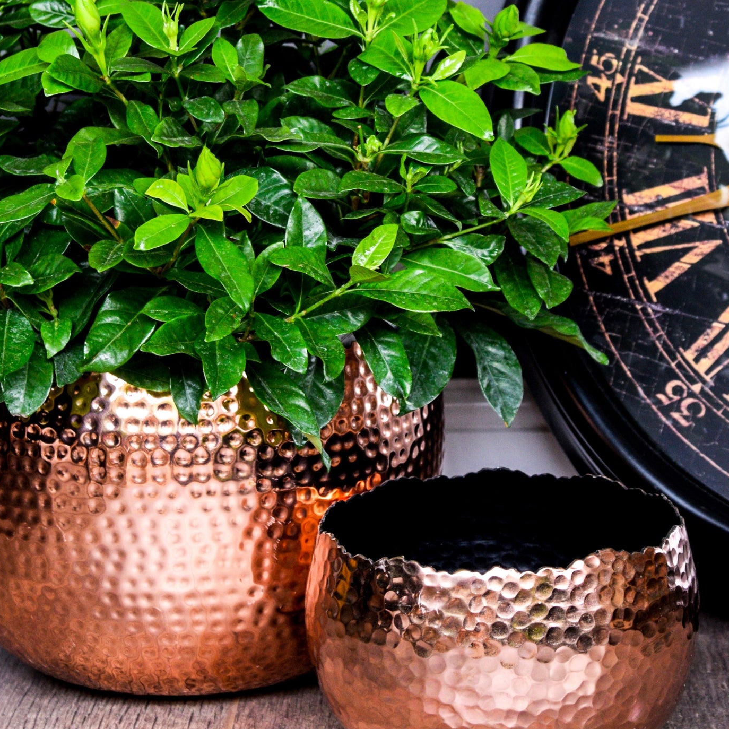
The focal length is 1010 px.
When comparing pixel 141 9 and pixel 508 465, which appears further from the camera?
pixel 508 465

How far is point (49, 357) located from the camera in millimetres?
795

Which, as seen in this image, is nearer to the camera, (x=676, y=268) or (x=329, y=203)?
(x=329, y=203)

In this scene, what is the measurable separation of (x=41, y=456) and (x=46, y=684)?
0.27 m

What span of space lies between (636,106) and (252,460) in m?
0.59

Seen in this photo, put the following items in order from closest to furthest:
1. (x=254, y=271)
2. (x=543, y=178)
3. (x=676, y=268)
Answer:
(x=254, y=271) < (x=543, y=178) < (x=676, y=268)

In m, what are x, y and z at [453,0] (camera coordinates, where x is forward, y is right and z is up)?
(1.15, 0.10, 0.43)

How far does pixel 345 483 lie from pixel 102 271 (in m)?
0.29

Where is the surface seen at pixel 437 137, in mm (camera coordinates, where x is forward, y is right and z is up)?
(855, 63, 195)

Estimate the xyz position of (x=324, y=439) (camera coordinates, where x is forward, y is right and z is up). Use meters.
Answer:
(0.89, -0.04, -0.07)

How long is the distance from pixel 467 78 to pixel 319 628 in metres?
0.47

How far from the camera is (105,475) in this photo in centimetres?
85

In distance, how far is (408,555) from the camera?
96cm

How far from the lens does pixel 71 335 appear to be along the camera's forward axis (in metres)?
0.80

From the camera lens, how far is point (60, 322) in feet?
2.60

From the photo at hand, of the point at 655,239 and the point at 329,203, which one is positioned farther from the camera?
the point at 655,239

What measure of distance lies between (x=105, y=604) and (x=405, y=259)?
386 mm

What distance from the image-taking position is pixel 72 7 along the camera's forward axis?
0.78 m

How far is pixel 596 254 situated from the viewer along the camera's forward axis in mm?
1125

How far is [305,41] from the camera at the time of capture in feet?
3.15

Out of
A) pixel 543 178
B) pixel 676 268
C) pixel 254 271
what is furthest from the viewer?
pixel 676 268

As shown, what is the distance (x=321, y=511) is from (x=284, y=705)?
0.20 m

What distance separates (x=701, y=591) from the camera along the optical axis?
112 centimetres
